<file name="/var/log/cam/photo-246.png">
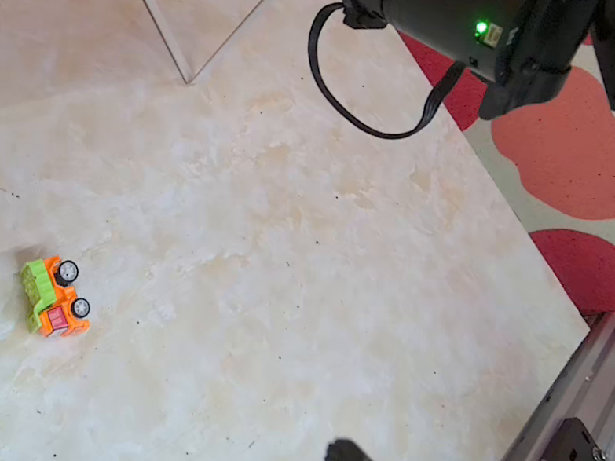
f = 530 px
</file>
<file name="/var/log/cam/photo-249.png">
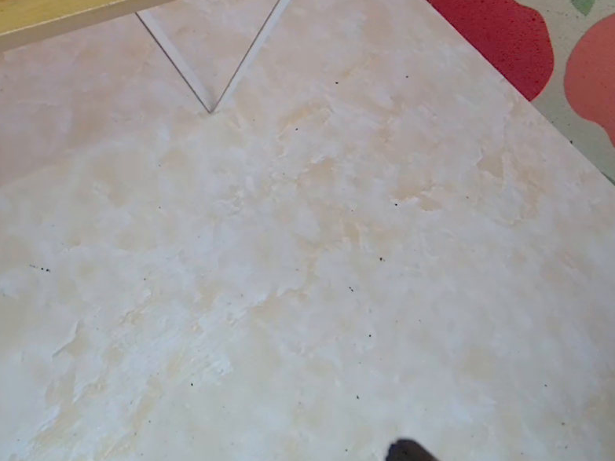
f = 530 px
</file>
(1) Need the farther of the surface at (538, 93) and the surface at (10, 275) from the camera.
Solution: It would be the surface at (538, 93).
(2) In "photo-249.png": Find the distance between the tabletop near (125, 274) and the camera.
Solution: Maybe 13.8 inches.
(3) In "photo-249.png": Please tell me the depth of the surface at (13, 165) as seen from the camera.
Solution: Approximately 13.3 inches.
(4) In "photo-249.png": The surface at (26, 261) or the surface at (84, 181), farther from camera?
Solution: The surface at (84, 181), I'd say.
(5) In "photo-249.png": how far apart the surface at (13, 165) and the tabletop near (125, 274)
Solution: 4.4 inches
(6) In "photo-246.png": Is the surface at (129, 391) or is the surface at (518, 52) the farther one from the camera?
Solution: The surface at (129, 391) is further away.
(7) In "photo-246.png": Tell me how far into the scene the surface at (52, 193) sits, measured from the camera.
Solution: It's about 13.4 inches away.
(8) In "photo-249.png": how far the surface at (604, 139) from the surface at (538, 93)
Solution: About 3.3 inches.
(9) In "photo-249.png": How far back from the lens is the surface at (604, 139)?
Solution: Approximately 29.9 inches.
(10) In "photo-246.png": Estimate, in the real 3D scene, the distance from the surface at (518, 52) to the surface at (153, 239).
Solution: It comes to 10.4 inches.
